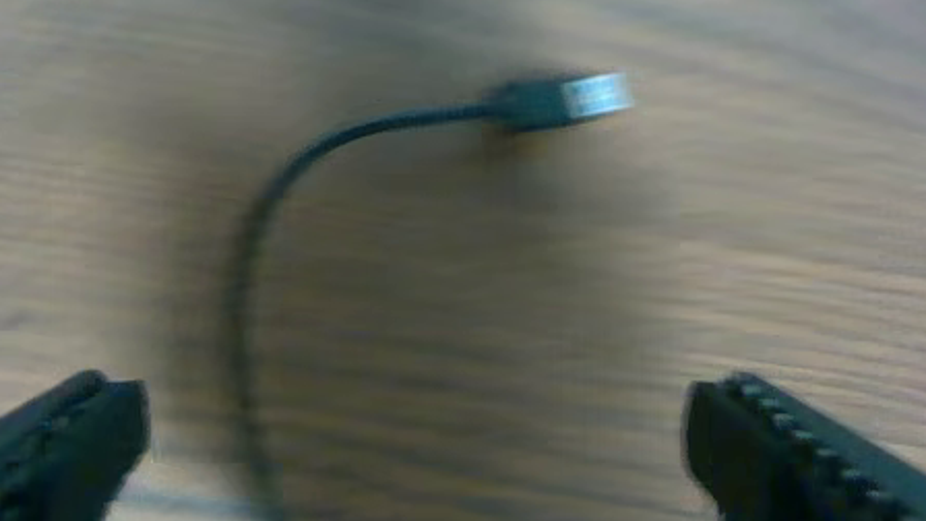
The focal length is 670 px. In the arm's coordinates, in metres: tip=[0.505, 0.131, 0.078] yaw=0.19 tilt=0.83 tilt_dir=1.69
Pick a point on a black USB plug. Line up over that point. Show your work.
Black USB plug: pixel (536, 104)
Going straight down, the gripper lands at: (390, 425)
Offset right in the picture ≈ 0.044 m
Offset up in the picture ≈ 0.094 m
Picture right, in the arm's axes = (cos(yaw), sin(yaw)) = (cos(0.19), sin(0.19)) = (0.982, 0.189)
Picture up, in the arm's axes = (-sin(yaw), cos(yaw)) = (-0.189, 0.982)
Move = offset right * picture right + offset up * picture up = 0.044 * (0.982, 0.189) + 0.094 * (-0.189, 0.982) = (0.025, 0.101) m
New position = tip + move = (0.505, 0.131) + (0.025, 0.101) = (0.530, 0.232) m
Distance to move = sqrt(0.025^2 + 0.101^2) = 0.104 m
Already lined up (within 0.02 m)? 0.104 >= 0.02, so no
